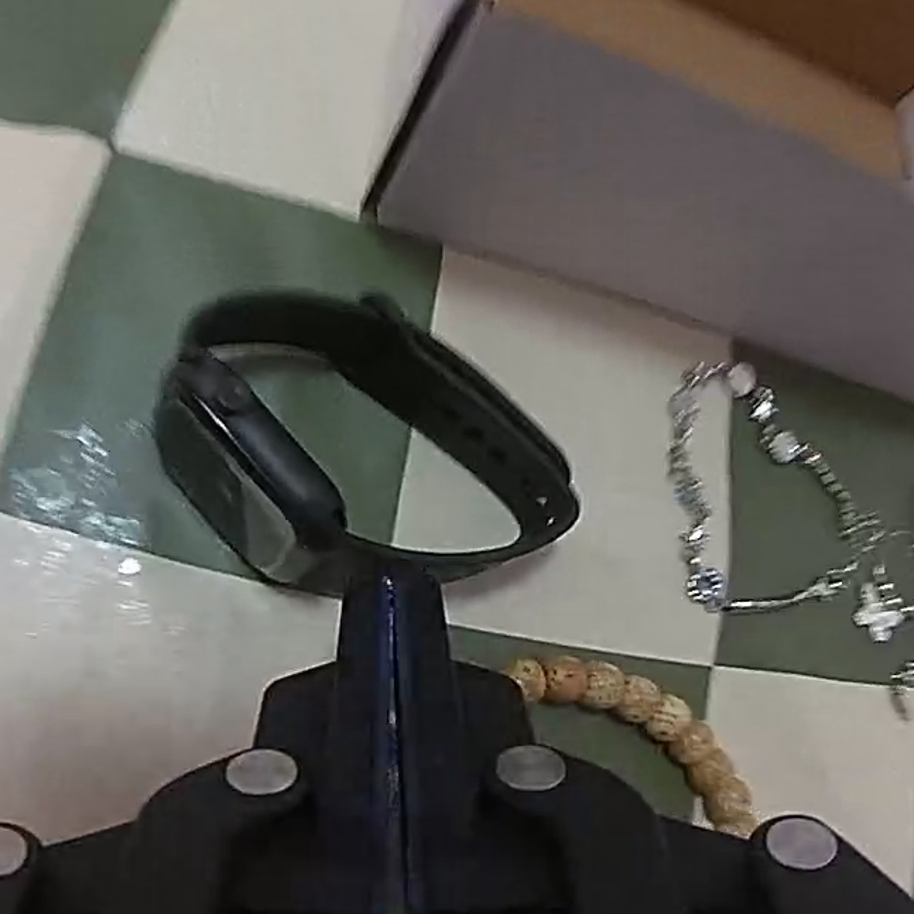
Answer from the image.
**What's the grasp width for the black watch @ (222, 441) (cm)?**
7.2 cm

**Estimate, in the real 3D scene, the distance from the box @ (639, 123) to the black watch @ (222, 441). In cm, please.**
9.0 cm

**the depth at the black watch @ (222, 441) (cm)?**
13.7 cm

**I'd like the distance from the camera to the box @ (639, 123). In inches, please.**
5.7 in

